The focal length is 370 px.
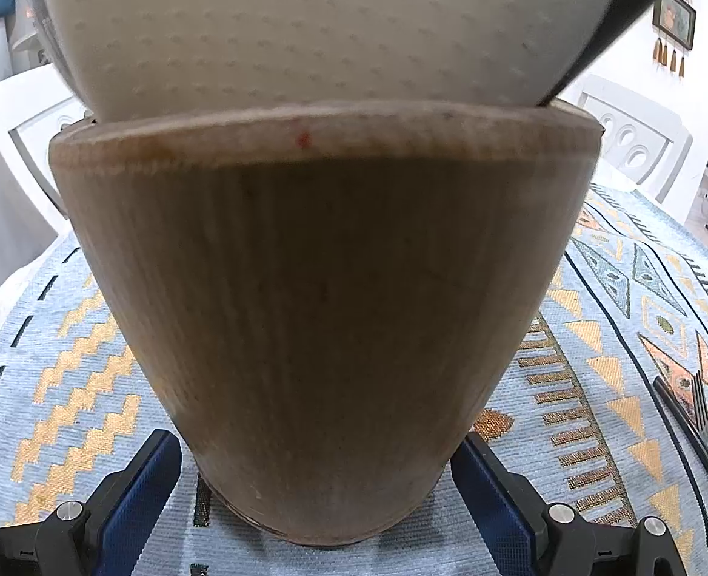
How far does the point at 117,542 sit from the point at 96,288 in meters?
0.176

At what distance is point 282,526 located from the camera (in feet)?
0.300

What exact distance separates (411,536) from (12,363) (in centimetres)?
21.3

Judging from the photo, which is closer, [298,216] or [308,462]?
[298,216]

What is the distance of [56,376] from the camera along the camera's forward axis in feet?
0.448

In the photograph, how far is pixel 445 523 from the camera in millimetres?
110

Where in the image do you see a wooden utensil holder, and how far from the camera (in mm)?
[316,322], 50 mm

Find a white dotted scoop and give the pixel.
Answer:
(316, 13)

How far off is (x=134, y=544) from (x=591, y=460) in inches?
6.86

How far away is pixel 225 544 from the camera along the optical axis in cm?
9.7

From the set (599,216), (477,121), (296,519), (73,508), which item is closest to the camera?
(477,121)

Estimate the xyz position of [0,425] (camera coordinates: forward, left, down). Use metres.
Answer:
(0.109, 0.167, 0.060)

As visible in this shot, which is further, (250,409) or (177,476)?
(177,476)

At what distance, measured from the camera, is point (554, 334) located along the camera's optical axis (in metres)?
0.186

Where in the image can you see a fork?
(704,413)

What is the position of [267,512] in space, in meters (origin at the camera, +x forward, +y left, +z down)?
(0.088, 0.023, 0.062)

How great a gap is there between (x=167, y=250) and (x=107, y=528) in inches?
2.53

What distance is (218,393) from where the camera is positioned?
61 millimetres

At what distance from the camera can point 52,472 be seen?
102mm

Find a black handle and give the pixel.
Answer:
(625, 6)

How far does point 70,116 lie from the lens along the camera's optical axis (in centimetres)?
36.0
